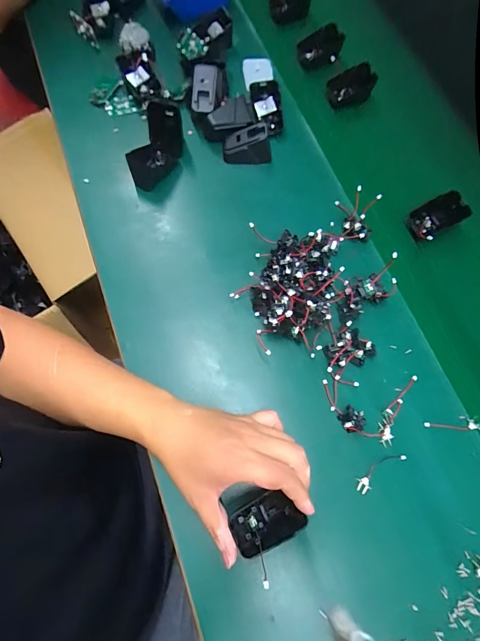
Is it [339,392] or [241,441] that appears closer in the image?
[241,441]

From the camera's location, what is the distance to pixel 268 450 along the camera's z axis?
12.67 inches

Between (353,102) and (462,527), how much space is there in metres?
0.577

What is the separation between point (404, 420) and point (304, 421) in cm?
11.3

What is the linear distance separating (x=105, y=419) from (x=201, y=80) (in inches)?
17.61

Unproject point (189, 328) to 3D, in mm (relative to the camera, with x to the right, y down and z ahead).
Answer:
(-61, 9, 420)

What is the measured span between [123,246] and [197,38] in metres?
0.346

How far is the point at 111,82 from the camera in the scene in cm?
51.2

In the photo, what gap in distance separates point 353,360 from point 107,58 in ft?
1.921

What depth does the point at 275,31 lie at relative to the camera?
1.881ft

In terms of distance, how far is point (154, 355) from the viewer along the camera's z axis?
403mm

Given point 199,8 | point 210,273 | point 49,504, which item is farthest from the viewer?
point 199,8

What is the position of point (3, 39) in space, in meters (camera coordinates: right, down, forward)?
(-0.393, -0.468, 0.577)

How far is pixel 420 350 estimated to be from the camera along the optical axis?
0.416 m

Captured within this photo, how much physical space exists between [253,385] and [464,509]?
0.255 meters

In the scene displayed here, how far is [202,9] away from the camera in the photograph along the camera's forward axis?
0.542 m

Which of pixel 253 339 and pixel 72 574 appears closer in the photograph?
pixel 72 574

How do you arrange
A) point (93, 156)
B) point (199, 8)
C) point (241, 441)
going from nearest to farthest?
point (241, 441), point (93, 156), point (199, 8)

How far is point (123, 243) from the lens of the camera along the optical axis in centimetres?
44.6

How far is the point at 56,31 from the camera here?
1.748 feet

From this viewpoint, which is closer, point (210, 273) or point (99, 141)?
point (210, 273)

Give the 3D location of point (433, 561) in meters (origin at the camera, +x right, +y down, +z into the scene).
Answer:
(0.196, 0.243, 0.351)

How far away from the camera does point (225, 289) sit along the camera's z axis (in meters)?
0.431
